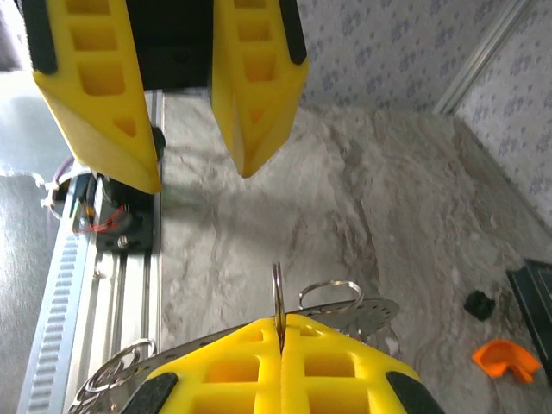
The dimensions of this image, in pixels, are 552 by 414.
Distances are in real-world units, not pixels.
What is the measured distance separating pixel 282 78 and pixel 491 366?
0.51 meters

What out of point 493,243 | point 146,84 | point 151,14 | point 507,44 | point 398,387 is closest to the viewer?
point 398,387

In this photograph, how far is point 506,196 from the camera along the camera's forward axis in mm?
693

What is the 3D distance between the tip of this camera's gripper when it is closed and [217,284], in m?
0.37

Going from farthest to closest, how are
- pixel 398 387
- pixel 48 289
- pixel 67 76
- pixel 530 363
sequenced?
1. pixel 530 363
2. pixel 48 289
3. pixel 67 76
4. pixel 398 387

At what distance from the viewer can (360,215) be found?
575 mm

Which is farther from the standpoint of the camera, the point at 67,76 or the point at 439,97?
the point at 439,97

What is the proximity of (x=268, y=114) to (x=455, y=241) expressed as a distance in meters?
0.58

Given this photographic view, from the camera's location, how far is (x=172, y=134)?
605mm

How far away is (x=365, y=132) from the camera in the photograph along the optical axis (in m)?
0.73

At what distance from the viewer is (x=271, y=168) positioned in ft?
1.97

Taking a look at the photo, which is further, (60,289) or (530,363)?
(530,363)

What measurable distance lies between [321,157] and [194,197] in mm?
259

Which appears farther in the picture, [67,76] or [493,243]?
[493,243]

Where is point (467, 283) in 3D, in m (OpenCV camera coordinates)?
(0.301, 0.121, 0.531)

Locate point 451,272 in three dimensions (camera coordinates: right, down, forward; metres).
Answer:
(0.280, 0.104, 0.538)

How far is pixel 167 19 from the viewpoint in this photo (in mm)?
130

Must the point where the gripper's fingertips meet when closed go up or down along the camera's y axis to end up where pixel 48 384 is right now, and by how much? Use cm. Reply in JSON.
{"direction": "down", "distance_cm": 14.6}

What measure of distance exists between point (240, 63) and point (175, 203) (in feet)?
1.43

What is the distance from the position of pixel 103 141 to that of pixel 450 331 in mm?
518

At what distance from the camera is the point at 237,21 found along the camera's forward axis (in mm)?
104

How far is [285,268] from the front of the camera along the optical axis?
48.0 centimetres

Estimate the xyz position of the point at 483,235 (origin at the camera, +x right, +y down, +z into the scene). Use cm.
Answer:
(37.4, 5.2, 60.6)

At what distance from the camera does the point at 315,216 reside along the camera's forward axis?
553 mm

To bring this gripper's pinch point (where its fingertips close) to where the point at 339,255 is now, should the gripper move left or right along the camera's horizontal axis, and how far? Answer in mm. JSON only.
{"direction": "right", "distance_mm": 94}

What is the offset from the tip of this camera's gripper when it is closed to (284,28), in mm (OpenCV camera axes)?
(1, -93, 14)

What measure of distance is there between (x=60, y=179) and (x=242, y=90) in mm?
504
